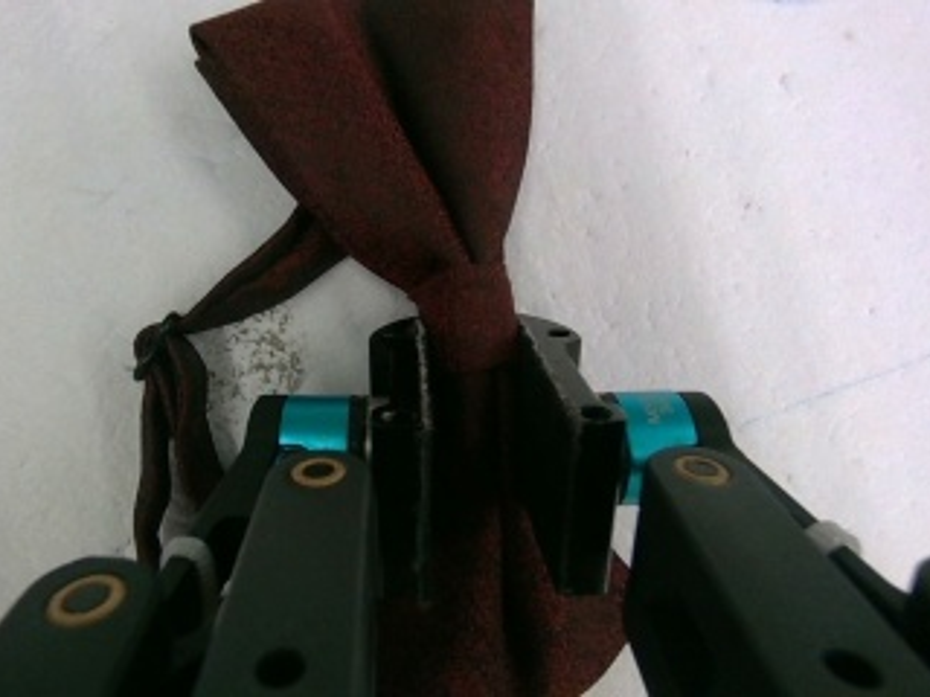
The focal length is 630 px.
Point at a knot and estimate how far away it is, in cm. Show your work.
Position in the image: (466, 303)
Endpoints: (452, 268), (485, 367)
Span in the image = sqrt((485 - 452)^2 + (367 - 268)^2) = 104 px
Real span: about 1.5 cm
Depth = focal length * real span / span in the image = 630 * 1.5 / 104 = 9.1 cm
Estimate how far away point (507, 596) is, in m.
0.094
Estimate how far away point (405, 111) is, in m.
0.093
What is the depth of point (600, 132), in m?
0.115
